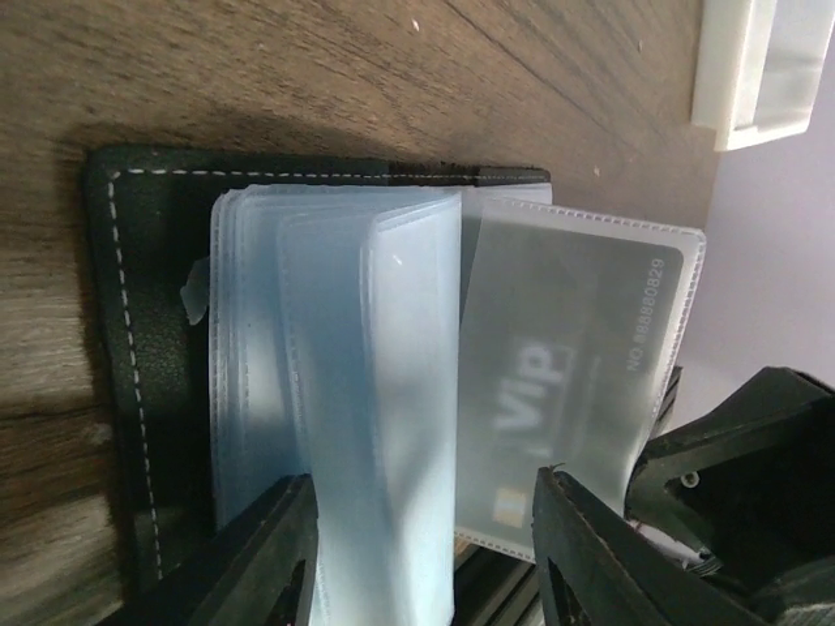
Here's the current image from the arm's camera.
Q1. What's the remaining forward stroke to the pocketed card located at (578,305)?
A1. about 36 millimeters

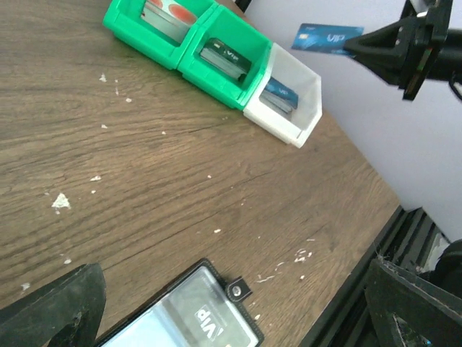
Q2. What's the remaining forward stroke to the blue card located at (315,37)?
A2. about 358 millimeters

